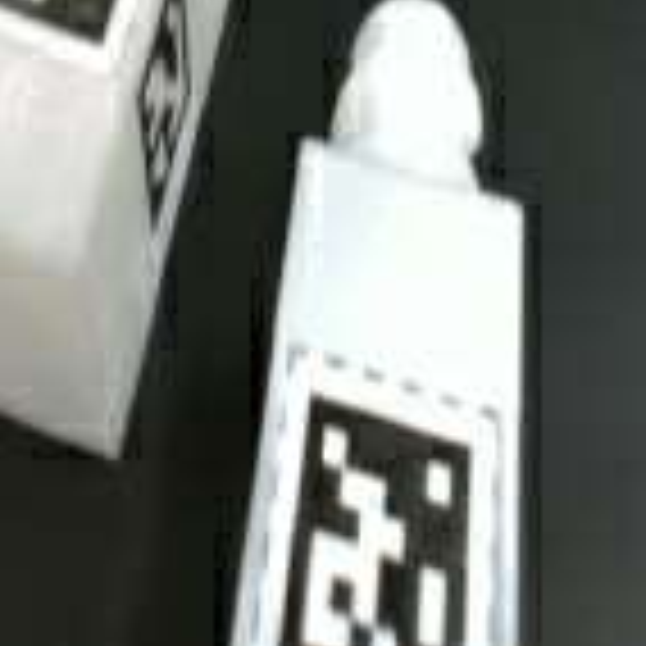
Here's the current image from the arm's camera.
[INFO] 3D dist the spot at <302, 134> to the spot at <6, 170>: 5.8 cm
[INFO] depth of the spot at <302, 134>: 13.8 cm
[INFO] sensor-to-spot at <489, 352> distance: 8.9 cm
